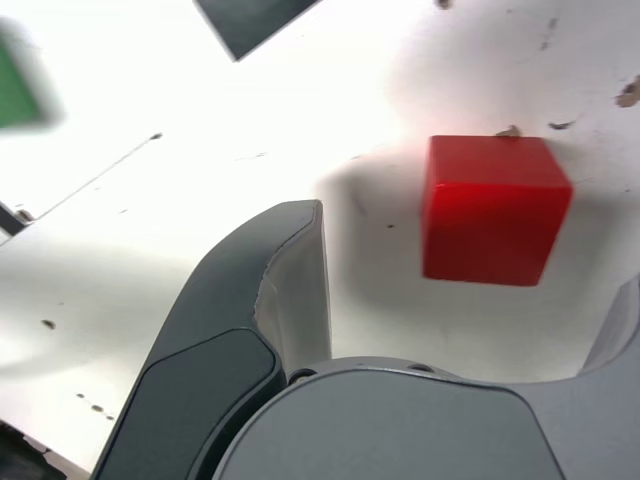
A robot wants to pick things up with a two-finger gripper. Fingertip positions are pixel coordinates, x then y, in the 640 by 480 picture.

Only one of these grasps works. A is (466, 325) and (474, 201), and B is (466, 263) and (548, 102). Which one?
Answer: B

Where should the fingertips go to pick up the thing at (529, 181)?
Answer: [[363, 179], [597, 204]]

